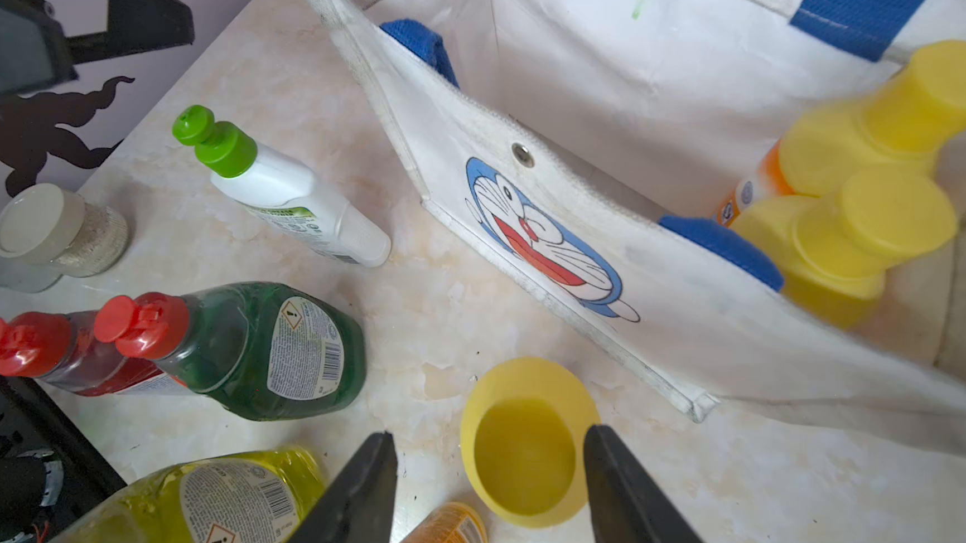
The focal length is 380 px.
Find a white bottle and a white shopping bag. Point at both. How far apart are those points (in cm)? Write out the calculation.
White bottle: pixel (260, 178), depth ≈ 25.4 cm
White shopping bag: pixel (636, 66), depth ≈ 25.1 cm
Difference in the image plane ≈ 26.2 cm
Depth difference = 25.4 − 25.1 = 0.3 cm
Distance = √(difference in the image plane² + depth difference²) = √(26.2² + 0.3²) = 26.2 cm
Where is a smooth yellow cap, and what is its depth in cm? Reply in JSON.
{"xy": [930, 94], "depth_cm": 12.4}
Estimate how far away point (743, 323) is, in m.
0.139
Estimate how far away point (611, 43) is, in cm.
25.3
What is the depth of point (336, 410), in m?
0.327
